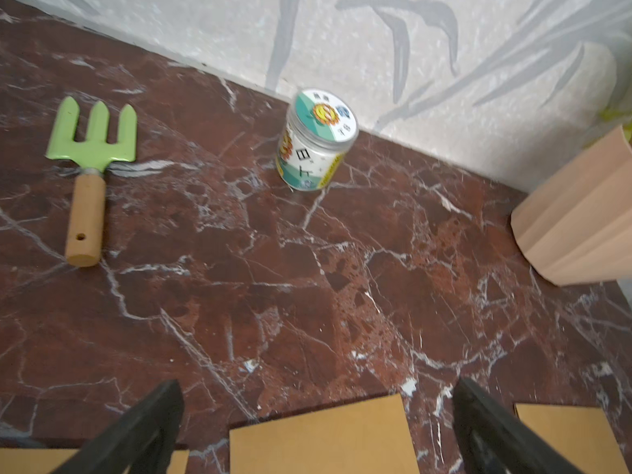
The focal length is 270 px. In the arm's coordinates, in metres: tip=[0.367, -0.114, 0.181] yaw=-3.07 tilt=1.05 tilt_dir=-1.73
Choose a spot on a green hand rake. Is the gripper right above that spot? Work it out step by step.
Green hand rake: pixel (95, 130)
Spot straight below the gripper: (239, 405)
Gap right in the picture ≈ -0.183 m
Gap up in the picture ≈ 0.233 m
Picture right, in the arm's axes = (cos(yaw), sin(yaw)) = (cos(-3.07), sin(-3.07)) = (-0.997, -0.072)
Picture up, in the arm's axes = (-sin(yaw), cos(yaw)) = (0.072, -0.997)
Move = gap right × picture right + gap up × picture up = -0.183 × (-0.997, -0.072) + 0.233 × (0.072, -0.997) = (0.199, -0.219) m
Target = tip + move = (0.367, -0.114) + (0.199, -0.219) = (0.566, -0.333) m
Length of the move = √(0.199² + (-0.219)²) = 0.296 m
Lined up (within 0.02 m)? 0.296 ≥ 0.02, so no
